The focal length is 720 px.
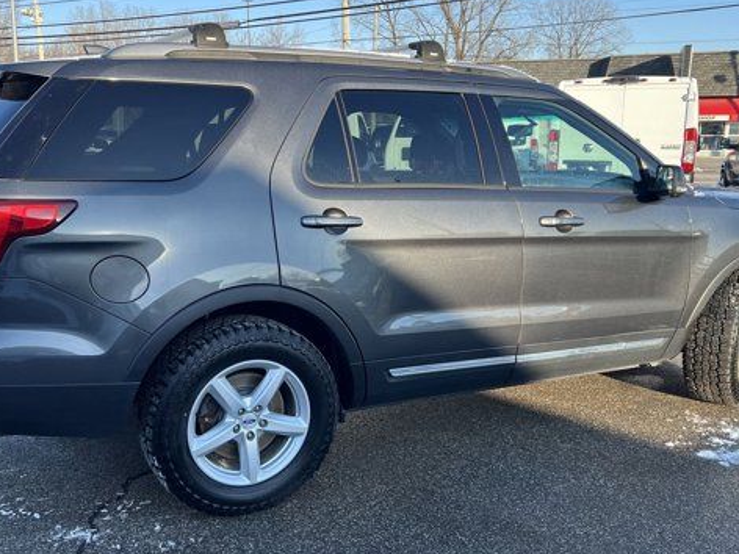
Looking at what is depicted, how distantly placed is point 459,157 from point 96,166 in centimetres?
166

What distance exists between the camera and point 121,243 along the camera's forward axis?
2.61 m

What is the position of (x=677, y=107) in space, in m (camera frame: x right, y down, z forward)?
(5.35, -2.96, 12.85)

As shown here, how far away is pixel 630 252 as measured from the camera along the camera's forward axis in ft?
12.5

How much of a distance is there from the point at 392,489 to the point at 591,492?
0.90 metres

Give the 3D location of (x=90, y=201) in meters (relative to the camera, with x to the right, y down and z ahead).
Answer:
(-1.01, -0.28, 2.58)

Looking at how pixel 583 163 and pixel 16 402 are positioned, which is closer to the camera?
pixel 16 402

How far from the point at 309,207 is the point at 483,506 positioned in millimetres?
1497

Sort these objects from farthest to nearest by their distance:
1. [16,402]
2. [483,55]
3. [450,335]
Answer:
1. [483,55]
2. [450,335]
3. [16,402]

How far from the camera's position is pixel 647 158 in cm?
399

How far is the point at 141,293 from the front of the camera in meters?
2.65

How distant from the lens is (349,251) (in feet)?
9.95

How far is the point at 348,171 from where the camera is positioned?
3.12 meters

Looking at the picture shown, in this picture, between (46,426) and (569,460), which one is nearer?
(46,426)

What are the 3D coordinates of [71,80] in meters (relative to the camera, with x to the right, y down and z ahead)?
(-1.14, -0.75, 2.71)

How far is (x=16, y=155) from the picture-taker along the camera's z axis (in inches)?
102

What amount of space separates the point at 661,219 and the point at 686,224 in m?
0.18

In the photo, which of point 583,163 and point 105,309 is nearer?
point 105,309

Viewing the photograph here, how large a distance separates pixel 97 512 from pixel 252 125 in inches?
68.8

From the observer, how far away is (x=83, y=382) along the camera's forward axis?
8.68 feet

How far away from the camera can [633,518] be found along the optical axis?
3.09 m

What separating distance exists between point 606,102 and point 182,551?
12.4m

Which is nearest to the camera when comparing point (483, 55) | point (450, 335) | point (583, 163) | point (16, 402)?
point (16, 402)
